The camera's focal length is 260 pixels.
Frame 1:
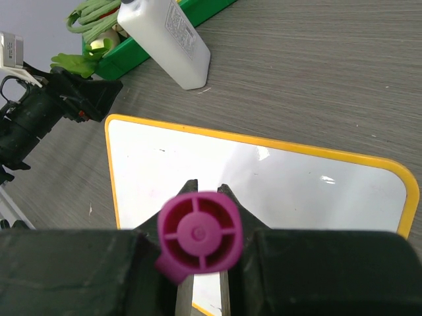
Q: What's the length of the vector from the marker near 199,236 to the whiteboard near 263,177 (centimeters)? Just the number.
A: 14.9
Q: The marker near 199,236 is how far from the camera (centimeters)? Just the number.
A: 5.5
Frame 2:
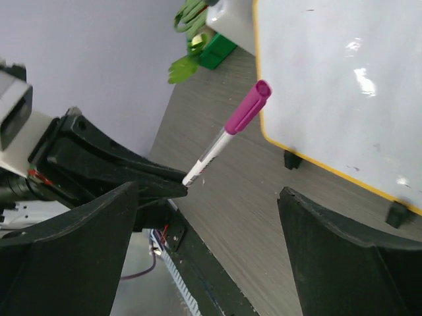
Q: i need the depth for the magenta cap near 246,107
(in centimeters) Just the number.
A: 15.9
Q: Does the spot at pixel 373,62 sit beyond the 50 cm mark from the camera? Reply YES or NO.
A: NO
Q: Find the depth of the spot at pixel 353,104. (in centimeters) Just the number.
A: 26.1
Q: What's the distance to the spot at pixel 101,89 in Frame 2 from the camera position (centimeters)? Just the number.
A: 73.5
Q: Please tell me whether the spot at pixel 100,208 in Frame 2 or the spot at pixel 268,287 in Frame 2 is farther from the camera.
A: spot at pixel 268,287 in Frame 2
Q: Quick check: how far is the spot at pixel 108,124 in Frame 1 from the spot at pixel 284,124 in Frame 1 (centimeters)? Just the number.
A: 22.1
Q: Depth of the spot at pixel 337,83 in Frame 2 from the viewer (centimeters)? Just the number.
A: 26.9
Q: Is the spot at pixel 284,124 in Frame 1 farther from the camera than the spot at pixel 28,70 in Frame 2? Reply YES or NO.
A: NO
